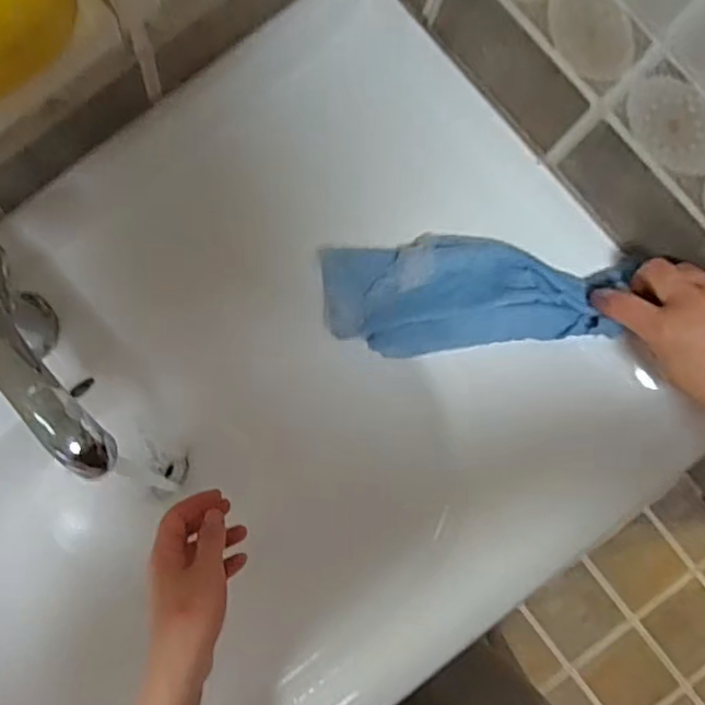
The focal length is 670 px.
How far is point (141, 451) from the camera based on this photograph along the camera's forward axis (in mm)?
617

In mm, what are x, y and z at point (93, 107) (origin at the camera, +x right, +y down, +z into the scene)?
(-189, -174, 468)

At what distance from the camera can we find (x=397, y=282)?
1.813 feet

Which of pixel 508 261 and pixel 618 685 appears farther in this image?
pixel 618 685

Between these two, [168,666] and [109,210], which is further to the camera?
[109,210]

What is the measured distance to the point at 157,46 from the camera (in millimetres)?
466

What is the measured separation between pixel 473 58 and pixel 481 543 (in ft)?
1.239

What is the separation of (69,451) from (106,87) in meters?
0.254

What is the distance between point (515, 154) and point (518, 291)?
110 mm

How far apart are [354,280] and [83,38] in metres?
0.348

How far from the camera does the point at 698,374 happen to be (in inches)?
18.55

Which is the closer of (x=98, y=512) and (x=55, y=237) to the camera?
(x=55, y=237)

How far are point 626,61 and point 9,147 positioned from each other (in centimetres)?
39.5

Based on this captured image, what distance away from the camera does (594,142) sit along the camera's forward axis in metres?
0.535

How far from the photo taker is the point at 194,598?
42.3 centimetres

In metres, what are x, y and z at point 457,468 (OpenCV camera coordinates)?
(0.076, 0.094, 0.550)

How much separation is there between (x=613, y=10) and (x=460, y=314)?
0.212 m

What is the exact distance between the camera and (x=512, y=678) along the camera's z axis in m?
0.797

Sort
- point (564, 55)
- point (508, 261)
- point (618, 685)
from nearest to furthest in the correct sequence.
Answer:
point (564, 55)
point (508, 261)
point (618, 685)

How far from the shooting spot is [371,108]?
56.6 centimetres

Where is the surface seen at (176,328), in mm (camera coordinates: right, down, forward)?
(-168, -21, 604)

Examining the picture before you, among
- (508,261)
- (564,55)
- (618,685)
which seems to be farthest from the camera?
(618,685)

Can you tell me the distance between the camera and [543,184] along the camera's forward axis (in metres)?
0.578
